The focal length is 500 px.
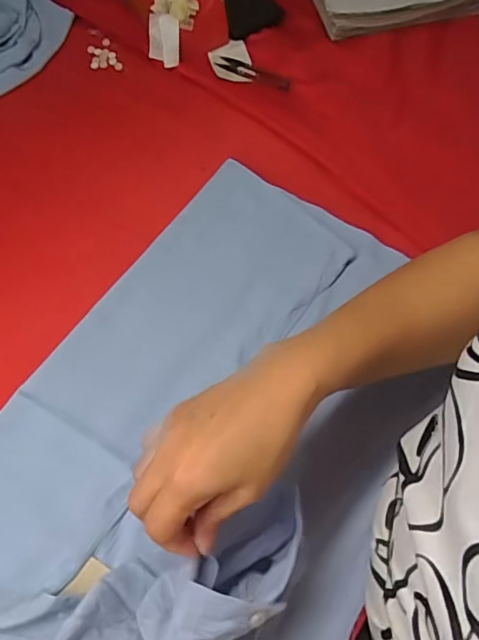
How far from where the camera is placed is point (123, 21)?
2.186ft

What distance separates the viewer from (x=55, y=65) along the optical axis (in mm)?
666

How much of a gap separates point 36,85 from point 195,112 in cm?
22.6

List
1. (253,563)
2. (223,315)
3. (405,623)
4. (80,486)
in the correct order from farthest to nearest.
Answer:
(223,315) > (80,486) > (253,563) > (405,623)

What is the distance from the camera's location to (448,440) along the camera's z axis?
0.261m

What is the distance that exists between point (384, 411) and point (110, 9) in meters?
0.640

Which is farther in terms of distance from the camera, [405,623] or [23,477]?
[23,477]

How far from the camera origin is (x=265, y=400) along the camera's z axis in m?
0.284

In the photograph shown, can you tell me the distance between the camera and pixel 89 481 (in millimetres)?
412

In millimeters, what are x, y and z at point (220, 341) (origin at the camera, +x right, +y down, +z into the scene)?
(-18, 19, 465)

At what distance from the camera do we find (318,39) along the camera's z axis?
2.088ft

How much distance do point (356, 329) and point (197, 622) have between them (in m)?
0.189

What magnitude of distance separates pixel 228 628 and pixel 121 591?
10.3cm

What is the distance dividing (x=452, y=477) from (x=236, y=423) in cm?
11.0

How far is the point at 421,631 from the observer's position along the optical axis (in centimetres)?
26.5

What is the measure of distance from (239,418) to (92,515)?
0.197 meters

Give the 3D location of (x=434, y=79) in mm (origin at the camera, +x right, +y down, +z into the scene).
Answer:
(235, -291, 621)

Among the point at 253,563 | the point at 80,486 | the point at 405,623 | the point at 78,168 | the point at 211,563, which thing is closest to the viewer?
the point at 405,623

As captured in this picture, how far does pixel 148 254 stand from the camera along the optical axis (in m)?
0.507

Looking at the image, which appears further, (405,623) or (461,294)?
(461,294)

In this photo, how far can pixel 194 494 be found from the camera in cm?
27.4

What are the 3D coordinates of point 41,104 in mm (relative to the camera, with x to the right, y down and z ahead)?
(-256, -279, 631)
